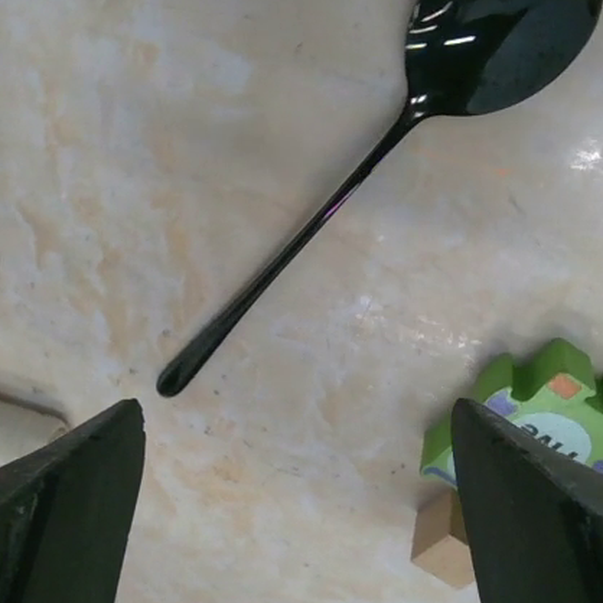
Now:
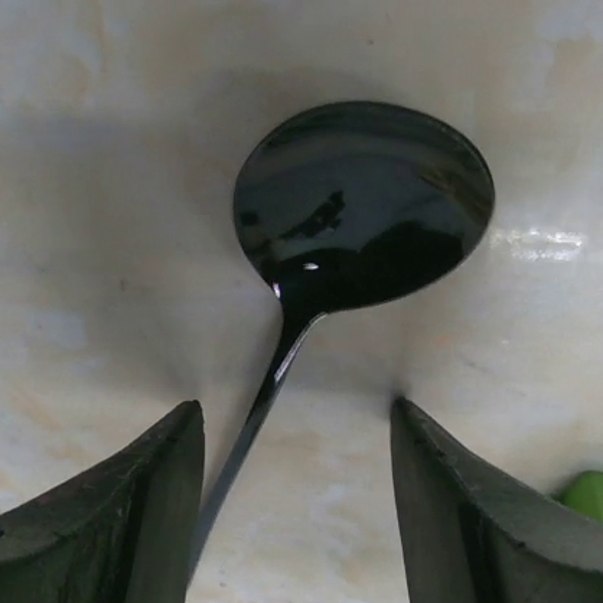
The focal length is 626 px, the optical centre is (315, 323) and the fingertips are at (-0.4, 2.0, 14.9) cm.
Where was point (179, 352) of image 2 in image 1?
[305, 125]
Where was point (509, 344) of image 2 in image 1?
[547, 189]
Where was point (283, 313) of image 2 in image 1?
[403, 108]
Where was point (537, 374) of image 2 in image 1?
[555, 225]
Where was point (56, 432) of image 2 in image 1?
[169, 175]
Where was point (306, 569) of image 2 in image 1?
[296, 392]
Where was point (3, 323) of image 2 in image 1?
[189, 54]
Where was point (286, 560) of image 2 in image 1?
[284, 377]
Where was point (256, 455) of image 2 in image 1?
[315, 243]
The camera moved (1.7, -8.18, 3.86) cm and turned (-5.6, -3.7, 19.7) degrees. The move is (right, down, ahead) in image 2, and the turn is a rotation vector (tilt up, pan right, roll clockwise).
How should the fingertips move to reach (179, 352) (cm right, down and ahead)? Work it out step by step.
Same point in image 1: (305, 125)
Lens distortion: small
Without the rotation = (305, 125) rotated by (5.6, 3.7, -19.7) degrees = (266, 66)
Shift in y = 66 − 352 = -286 px
Pixels from centre = 66 − 323 = -257 px
Depth = (focal length × move down − pixels from centre × move ahead) / shift = (626 × (-8.18) − (-257) × 3.86) / (-286) = (-5120.68 − (-992.02)) / (-286) = -4128.66 / (-286) = 14.4 cm
Right of the camera = (x − centre x) × depth / focal length = (179 − 315) × 14.4 / 626 = -3.1 cm
Down from the camera = (y − centre y) × depth / focal length = (352 − 323) × 14.4 / 626 = 0.7 cm
Offset = (right, down, depth) − fingertips = (-3.1, 0.7, 14.4) − (-0.4, 2.0, 14.9) = (-2.7, -1.3, -0.5) cm
Is that point where the fingertips would close? maybe
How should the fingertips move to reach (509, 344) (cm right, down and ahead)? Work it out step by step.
Same point in image 1: (547, 189)
Lens distortion: small
Without the rotation = (547, 189) rotated by (5.6, 3.7, -19.7) degrees = (528, 38)
Shift in y = 38 − 344 = -306 px
Pixels from centre = 38 − 323 = -285 px
Depth = (focal length × move down − pixels from centre × move ahead) / shift = (626 × (-8.18) − (-285) × 3.86) / (-306) = (-5120.68 − (-1100.1)) / (-306) = -4020.58 / (-306) = 13.1 cm
Right of the camera = (x − centre x) × depth / focal length = (509 − 315) × 13.1 / 626 = 4.1 cm
Down from the camera = (y − centre y) × depth / focal length = (344 − 323) × 13.1 / 626 = 0.4 cm
Offset = (right, down, depth) − fingertips = (4.1, 0.4, 13.1) − (-0.4, 2.0, 14.9) = (4.5, -1.6, -1.8) cm
Is that point where the fingertips would close? no
